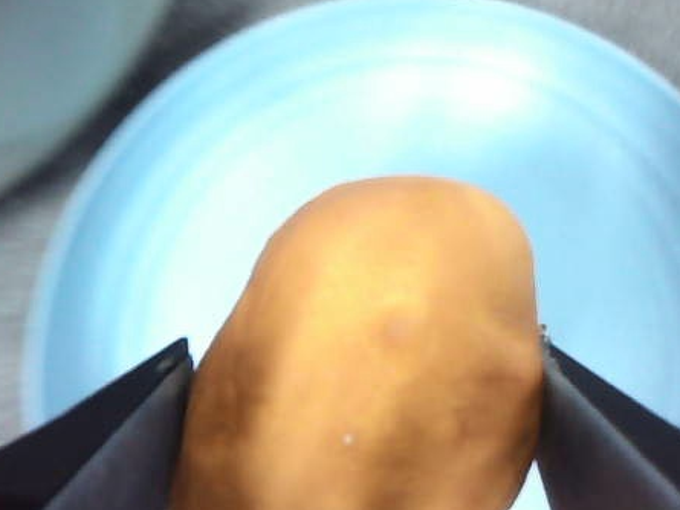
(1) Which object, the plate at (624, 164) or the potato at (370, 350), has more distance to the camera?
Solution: The plate.
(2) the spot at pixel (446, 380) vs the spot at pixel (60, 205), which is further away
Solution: The spot at pixel (60, 205).
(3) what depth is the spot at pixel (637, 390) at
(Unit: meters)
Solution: ~0.196 m.
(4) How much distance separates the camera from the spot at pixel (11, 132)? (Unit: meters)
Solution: ~0.200 m.
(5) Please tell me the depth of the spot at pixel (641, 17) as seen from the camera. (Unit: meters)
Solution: ~0.220 m.
